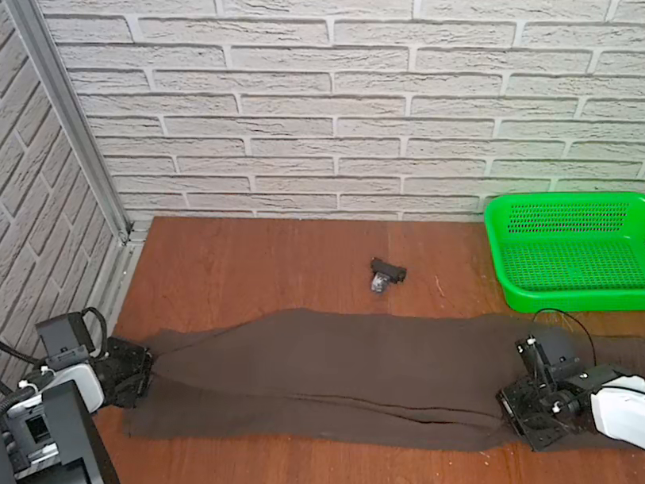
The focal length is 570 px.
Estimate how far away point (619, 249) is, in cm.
121.9
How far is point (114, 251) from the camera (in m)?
1.25
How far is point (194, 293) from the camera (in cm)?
112.9
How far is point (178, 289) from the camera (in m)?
1.14
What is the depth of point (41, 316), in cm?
97.2
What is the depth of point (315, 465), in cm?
90.9
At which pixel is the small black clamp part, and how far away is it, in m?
(382, 274), 1.139 m
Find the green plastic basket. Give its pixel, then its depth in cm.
(616, 251), 121.9 cm
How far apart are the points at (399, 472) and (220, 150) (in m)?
0.70
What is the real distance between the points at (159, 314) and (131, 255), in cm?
18.2
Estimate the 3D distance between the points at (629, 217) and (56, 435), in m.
1.12
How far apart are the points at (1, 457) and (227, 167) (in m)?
0.79
